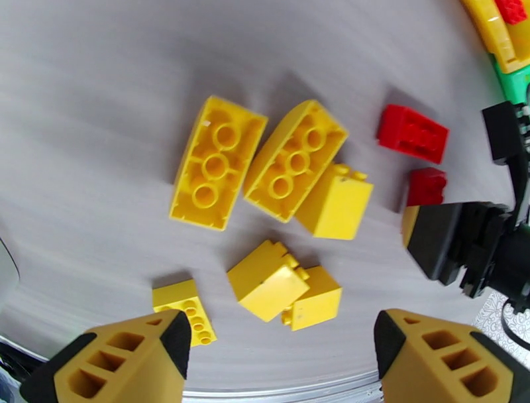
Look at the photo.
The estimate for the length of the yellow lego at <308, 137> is 2.5 inches.
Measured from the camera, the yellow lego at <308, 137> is 6.1 inches away.
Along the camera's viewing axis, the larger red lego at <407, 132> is 7.0 inches out.
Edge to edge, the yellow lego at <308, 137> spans 1.4 inches.
